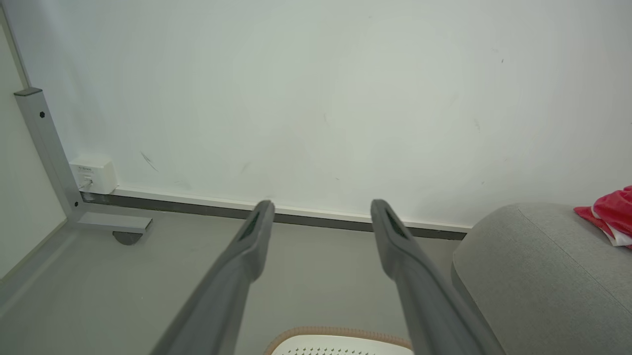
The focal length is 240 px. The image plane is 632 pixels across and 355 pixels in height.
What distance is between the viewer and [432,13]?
517 millimetres

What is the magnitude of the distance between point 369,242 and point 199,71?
70.3 cm

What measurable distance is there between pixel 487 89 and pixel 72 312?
1106mm

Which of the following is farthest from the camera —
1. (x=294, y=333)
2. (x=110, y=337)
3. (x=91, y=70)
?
(x=91, y=70)

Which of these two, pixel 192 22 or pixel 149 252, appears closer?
pixel 192 22

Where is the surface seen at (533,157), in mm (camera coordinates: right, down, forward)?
(689, -98, 738)

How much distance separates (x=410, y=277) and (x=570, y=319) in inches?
20.81

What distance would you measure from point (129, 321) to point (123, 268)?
0.480ft

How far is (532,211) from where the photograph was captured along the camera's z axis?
51.3cm

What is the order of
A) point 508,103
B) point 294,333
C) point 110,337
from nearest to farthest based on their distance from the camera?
point 294,333, point 110,337, point 508,103

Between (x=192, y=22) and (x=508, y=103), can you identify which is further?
(x=508, y=103)

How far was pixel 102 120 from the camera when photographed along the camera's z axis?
23.42 inches

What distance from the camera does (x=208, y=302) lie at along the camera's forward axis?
62 millimetres

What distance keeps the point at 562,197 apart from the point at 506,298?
64.4 centimetres

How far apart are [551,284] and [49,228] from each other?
103.4cm

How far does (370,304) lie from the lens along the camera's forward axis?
0.633 metres

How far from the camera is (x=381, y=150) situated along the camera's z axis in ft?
2.281

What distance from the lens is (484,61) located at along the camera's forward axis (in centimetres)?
57.7

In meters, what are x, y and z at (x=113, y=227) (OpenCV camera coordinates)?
(-0.507, 0.097, 0.582)

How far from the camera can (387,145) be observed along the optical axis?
2.262 ft

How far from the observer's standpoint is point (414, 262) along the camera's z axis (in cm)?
7.4

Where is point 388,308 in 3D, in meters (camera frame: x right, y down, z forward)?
(0.191, 0.321, 0.631)
